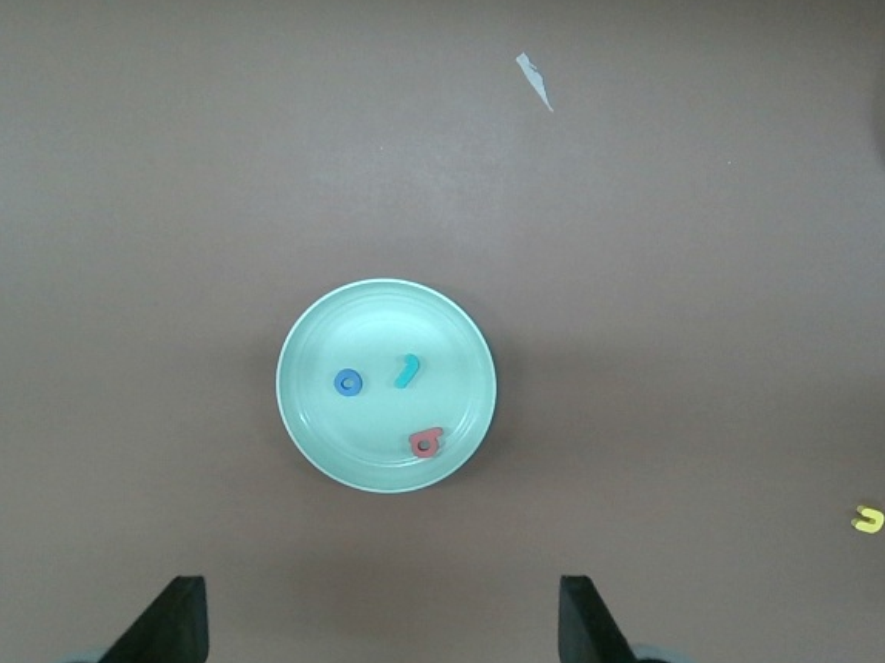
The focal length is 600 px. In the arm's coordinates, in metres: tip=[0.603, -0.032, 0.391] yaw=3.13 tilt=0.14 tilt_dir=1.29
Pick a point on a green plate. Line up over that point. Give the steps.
Green plate: pixel (415, 349)
Spot straight below the gripper: (427, 337)
Gap right in the picture: about -0.011 m
Gap up in the picture: about -0.011 m
Picture right, in the arm's axes = (cos(yaw), sin(yaw)) = (cos(3.13), sin(3.13)) = (-1.000, 0.012)
Picture up, in the arm's axes = (-sin(yaw), cos(yaw)) = (-0.012, -1.000)
Move = gap right * picture right + gap up * picture up = -0.011 * (-1.000, 0.012) + (-0.011) * (-0.012, -1.000) = (0.011, 0.011) m
Goal = tip + move = (0.603, -0.032) + (0.011, 0.011) = (0.614, -0.021) m
Distance to move = sqrt(0.011^2 + 0.011^2) = 0.016 m
Lined up to begin with (within 0.02 m)? 0.016 < 0.02, so yes
